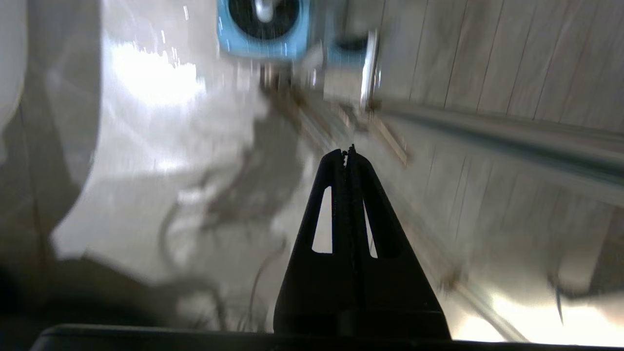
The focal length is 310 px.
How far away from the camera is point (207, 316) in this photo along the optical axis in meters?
0.607

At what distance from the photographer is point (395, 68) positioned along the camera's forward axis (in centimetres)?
57.4

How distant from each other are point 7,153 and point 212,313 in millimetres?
421

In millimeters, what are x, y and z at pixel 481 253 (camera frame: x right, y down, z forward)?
(402, 191, 743)

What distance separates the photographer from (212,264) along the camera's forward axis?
58.8cm

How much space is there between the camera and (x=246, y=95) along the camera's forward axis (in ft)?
1.743

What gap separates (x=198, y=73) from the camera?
50.0 centimetres

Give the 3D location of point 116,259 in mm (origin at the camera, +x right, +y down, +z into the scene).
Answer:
(-344, 150, 540)

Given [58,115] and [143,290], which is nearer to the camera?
[58,115]

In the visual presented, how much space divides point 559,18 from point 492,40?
17.4 centimetres

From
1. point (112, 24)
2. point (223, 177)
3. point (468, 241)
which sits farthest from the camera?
point (468, 241)

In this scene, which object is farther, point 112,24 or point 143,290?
point 143,290

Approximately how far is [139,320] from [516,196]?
853 millimetres

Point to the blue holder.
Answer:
(263, 27)

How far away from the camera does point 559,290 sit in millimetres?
819

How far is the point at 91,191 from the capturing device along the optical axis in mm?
500

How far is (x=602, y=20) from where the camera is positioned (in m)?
0.683

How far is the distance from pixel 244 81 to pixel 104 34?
208 millimetres
